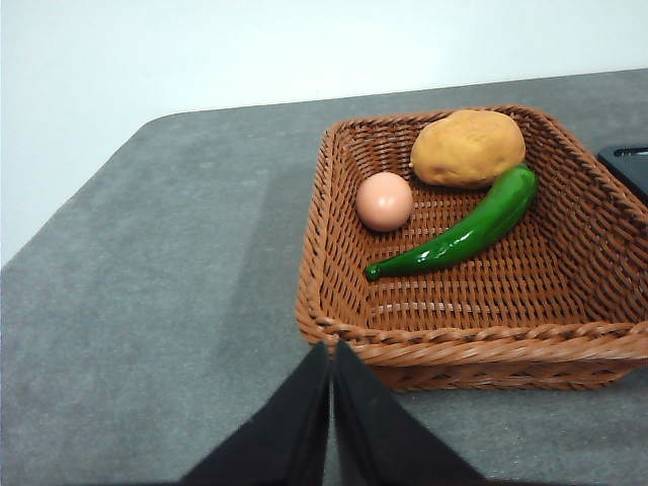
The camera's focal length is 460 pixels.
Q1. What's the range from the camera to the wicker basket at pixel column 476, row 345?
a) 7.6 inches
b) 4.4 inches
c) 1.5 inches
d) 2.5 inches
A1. a

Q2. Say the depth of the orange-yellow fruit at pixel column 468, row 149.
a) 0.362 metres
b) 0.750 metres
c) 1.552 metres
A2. a

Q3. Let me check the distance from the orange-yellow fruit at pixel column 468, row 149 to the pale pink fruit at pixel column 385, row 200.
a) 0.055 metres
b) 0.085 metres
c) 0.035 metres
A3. b

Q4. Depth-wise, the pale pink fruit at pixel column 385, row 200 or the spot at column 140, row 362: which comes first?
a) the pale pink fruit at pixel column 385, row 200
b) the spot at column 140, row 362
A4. b

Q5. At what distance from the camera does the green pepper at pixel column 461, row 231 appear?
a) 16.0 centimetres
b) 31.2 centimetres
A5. b

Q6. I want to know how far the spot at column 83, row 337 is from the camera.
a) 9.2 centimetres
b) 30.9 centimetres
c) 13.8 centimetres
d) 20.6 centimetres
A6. b

